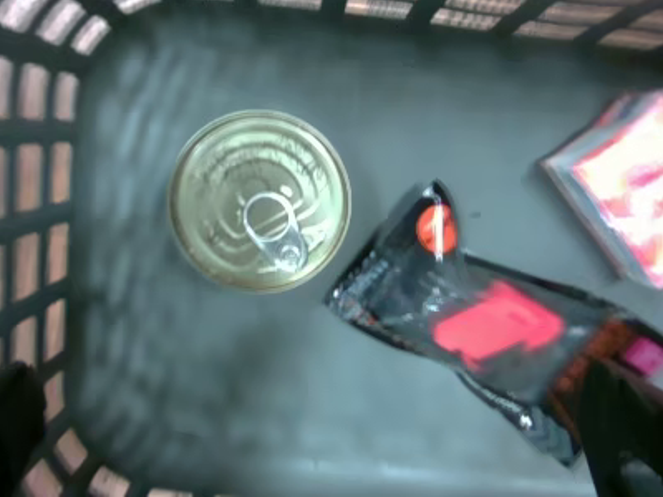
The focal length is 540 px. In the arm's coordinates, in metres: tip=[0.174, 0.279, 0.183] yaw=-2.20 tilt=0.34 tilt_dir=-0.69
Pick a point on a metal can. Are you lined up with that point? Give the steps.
Metal can: at (259, 188)
Where the gripper would land: (300, 244)
Offset right in the image ~ -0.017 m
Offset up in the image ~ 0.023 m
Image right, in the arm's axes = (cos(yaw), sin(yaw)) = (cos(-2.20), sin(-2.20)) = (-0.589, -0.808)
Image up, in the arm's axes = (-sin(yaw), cos(yaw)) = (0.808, -0.589)
Move = offset right * image right + offset up * image up = -0.017 * (-0.589, -0.808) + 0.023 * (0.808, -0.589) = (0.029, 0.000) m
Goal = tip + move = (0.174, 0.279) + (0.029, 0.000) = (0.203, 0.279) m
Distance to move = sqrt(0.029**2 + 0.000**2) = 0.029 m
Lined up (within 0.02 m)? 0.029 >= 0.02, so no
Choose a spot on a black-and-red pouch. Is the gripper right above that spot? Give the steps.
Black-and-red pouch: at (516, 328)
Where the gripper would land: (300, 244)
Offset right in the image ~ 0.099 m
Offset up in the image ~ -0.041 m
Image right, in the arm's axes = (cos(yaw), sin(yaw)) = (cos(-2.20), sin(-2.20)) = (-0.589, -0.808)
Image up, in the arm's axes = (-sin(yaw), cos(yaw)) = (0.808, -0.589)
Move = offset right * image right + offset up * image up = 0.099 * (-0.589, -0.808) + (-0.041) * (0.808, -0.589) = (-0.091, -0.056) m
Goal = tip + move = (0.174, 0.279) + (-0.091, -0.056) = (0.083, 0.223) m
Distance to move = sqrt((-0.091)**2 + (-0.056)**2) = 0.107 m
Lined up (within 0.02 m)? 0.107 >= 0.02, so no
